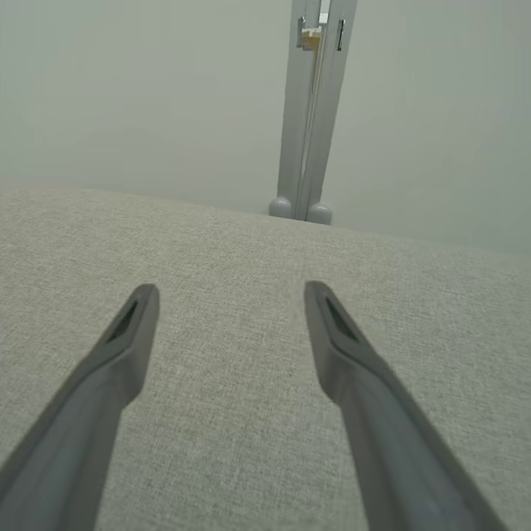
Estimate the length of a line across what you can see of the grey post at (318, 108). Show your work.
Real size: about 7.7 cm
Opposite edges: (284, 105), (337, 111)
Apparent size = sqrt((337 - 284)^2 + (111 - 105)^2) = 53 px
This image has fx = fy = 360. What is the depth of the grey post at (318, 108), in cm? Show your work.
Depth = focal length * real size / apparent size = 360 * 7.7 / 53 = 52.3 cm
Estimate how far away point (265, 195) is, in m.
0.644
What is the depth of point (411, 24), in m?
0.440
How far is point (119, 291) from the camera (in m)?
0.245
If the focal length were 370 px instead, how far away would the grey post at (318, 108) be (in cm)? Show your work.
Depth = focal length * real size / apparent size = 370 * 7.7 / 53 = 53.8 cm
